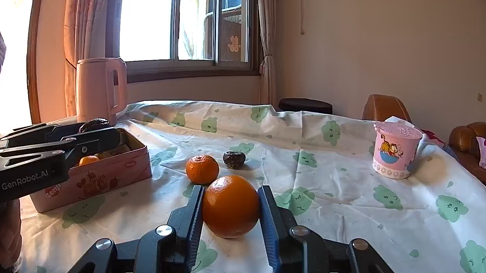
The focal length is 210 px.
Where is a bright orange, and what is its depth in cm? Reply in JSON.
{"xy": [231, 207], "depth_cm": 10.1}
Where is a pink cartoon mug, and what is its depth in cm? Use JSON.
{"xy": [397, 142], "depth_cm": 25.9}
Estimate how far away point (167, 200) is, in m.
0.241
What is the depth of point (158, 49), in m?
1.483
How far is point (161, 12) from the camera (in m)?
1.393
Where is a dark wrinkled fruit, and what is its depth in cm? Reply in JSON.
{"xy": [235, 160], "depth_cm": 32.5}
